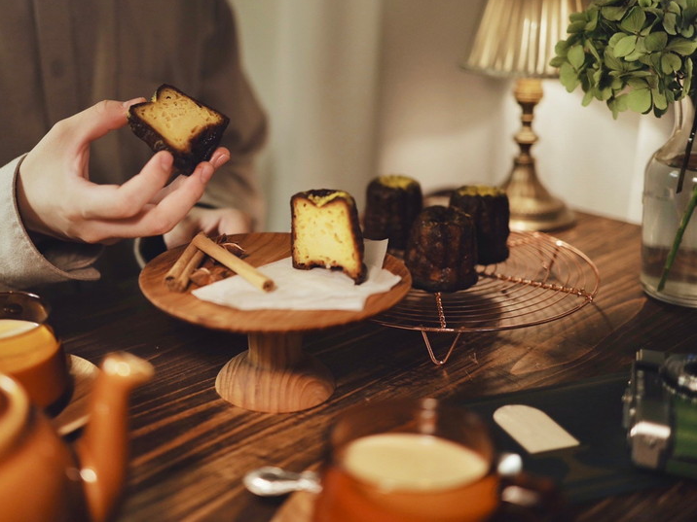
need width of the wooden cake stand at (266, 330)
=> 181 mm
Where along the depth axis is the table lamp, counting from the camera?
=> 1260 mm
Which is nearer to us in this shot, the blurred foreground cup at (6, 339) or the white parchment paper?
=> the blurred foreground cup
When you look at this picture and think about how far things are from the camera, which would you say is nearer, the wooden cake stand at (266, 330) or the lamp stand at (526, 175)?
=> the wooden cake stand
